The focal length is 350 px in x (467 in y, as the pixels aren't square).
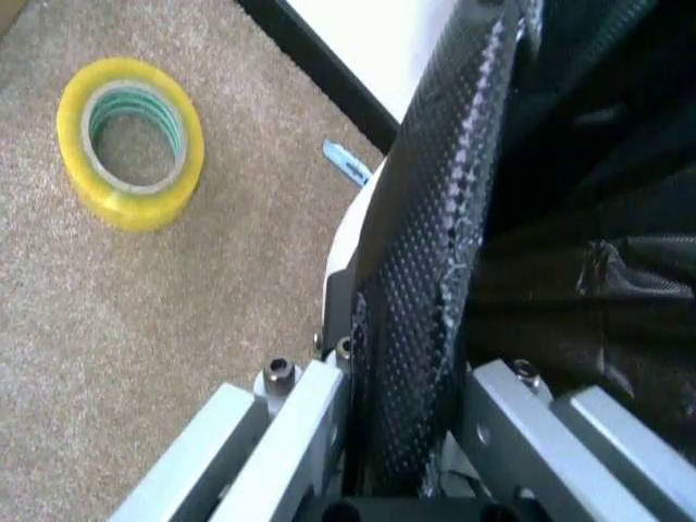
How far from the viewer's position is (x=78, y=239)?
0.328 m

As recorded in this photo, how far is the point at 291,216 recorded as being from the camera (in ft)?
1.501

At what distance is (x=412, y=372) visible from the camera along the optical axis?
81 millimetres

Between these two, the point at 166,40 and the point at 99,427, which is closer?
the point at 99,427

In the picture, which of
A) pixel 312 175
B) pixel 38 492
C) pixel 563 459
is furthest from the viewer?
pixel 312 175

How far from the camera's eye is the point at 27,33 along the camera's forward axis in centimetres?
33.0

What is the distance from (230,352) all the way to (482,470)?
348 mm

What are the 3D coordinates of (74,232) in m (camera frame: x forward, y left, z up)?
(0.327, 0.258, 0.022)

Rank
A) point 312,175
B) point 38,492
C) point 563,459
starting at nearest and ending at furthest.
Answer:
point 563,459 < point 38,492 < point 312,175

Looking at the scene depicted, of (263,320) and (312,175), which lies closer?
(263,320)

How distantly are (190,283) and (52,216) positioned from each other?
12.8 centimetres

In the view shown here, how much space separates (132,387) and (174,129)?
197mm

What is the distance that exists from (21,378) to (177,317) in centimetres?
12.6

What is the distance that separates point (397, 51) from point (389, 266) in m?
0.411

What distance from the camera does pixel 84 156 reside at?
30.7 centimetres

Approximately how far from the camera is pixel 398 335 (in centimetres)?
8.2

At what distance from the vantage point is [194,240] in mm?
387

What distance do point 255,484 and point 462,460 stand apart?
0.054 metres

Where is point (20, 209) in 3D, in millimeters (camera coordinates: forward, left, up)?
(307, 291, 36)

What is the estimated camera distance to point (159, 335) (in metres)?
0.353

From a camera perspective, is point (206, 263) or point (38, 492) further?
point (206, 263)

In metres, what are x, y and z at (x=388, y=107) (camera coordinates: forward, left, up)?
(0.505, -0.059, 0.168)

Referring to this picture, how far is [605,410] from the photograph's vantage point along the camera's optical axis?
0.076m
